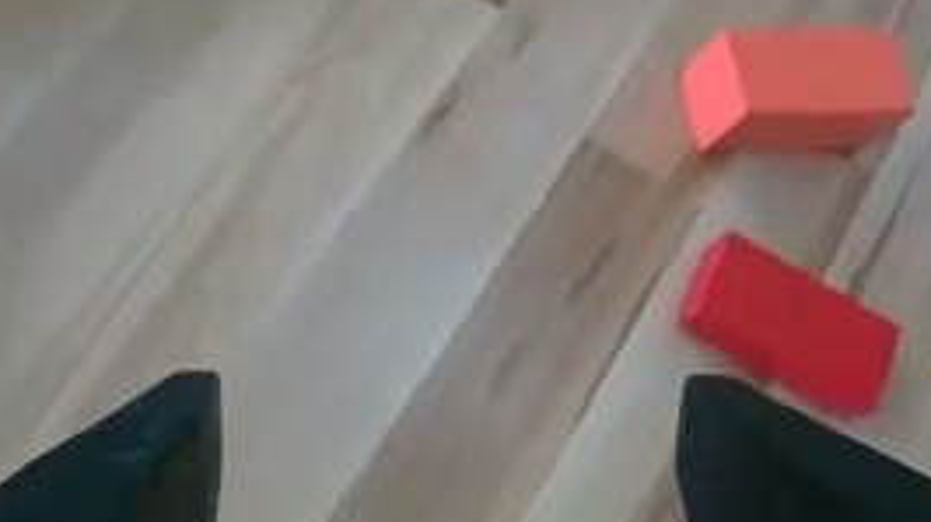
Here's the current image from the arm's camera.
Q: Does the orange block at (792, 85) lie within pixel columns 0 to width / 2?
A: no
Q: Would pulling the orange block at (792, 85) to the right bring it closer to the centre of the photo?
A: no
